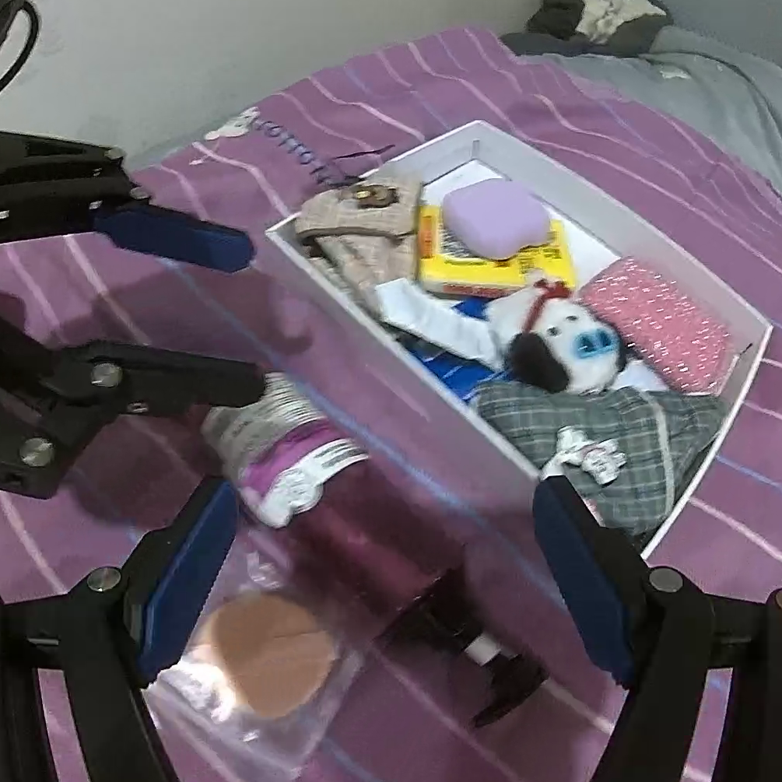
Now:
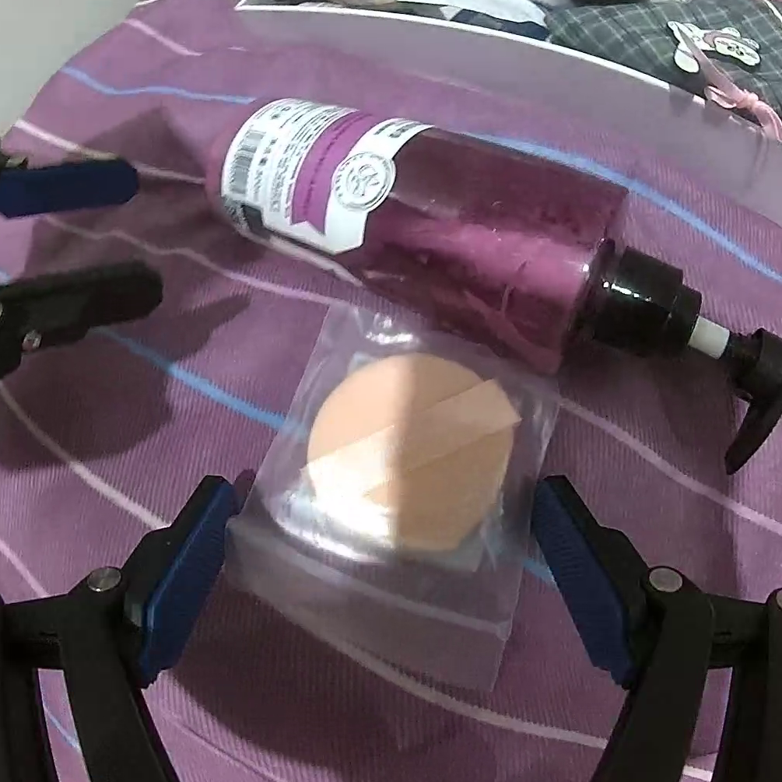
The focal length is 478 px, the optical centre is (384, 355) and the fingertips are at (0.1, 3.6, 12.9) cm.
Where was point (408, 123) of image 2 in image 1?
[342, 454]
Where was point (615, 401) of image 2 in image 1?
[413, 664]
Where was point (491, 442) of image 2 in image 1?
[315, 667]
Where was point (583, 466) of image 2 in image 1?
[379, 694]
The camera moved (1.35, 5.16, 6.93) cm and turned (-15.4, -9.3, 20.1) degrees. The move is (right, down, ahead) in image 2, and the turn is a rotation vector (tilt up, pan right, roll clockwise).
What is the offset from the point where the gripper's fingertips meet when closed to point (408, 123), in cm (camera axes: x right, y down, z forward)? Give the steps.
In image 1: (342, 454)
Lens distortion: too large to triangulate
Depth ≈ 12.2 cm
Right of the camera ≈ 0.7 cm
Down from the camera ≈ -6.5 cm
Offset = (right, down, depth) - fingertips = (0.7, -6.5, 12.2) - (0.1, 3.6, 12.9) = (0.6, -10.1, -0.7) cm
Between the fingers? no
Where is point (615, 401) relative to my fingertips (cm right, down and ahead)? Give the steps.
In image 1: (413, 664)
Lens distortion: too large to triangulate
Depth ≈ 11.6 cm
Right of the camera ≈ 6.1 cm
Down from the camera ≈ 1.2 cm
Offset = (right, down, depth) - fingertips = (6.1, 1.2, 11.6) - (0.1, 3.6, 12.9) = (6.0, -2.4, -1.3) cm
Between the fingers? no
